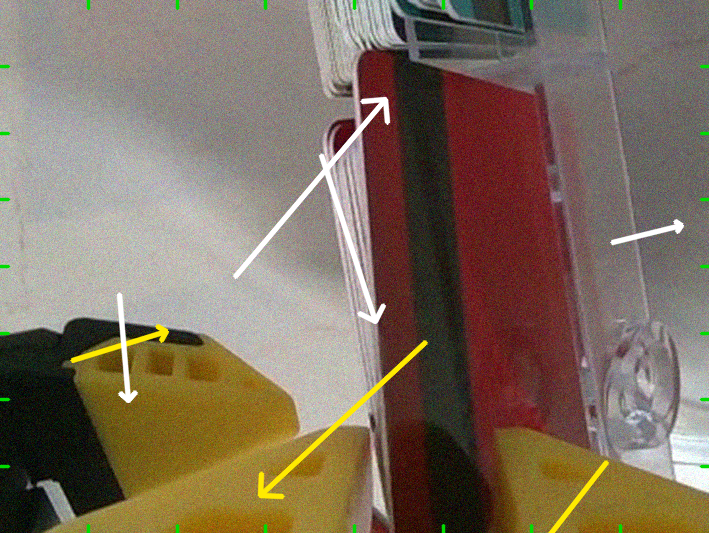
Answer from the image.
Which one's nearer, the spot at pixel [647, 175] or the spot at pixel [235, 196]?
The spot at pixel [647, 175].
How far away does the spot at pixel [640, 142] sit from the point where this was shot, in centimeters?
18 cm.
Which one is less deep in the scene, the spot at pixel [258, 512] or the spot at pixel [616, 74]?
The spot at pixel [258, 512] is closest.
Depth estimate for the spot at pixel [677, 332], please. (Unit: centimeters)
The camera is 19 cm from the spot at pixel [677, 332].
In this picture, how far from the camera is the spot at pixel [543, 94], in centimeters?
11 cm, roughly.
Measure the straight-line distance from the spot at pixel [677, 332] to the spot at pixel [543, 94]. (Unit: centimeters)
Straight line: 11 cm.
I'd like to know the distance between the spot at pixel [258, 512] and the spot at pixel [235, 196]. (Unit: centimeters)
24 cm or so.
